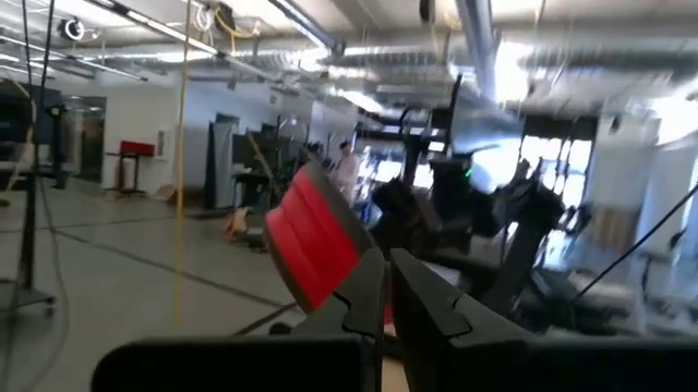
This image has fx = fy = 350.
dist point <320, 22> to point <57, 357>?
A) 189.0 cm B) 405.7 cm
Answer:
B
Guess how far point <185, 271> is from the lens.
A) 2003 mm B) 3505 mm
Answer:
B
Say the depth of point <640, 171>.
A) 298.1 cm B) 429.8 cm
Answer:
B
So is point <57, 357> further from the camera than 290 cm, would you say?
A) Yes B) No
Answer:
B
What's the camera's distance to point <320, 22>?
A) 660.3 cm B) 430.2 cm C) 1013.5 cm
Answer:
B
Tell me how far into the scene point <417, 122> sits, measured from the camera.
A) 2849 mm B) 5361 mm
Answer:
B
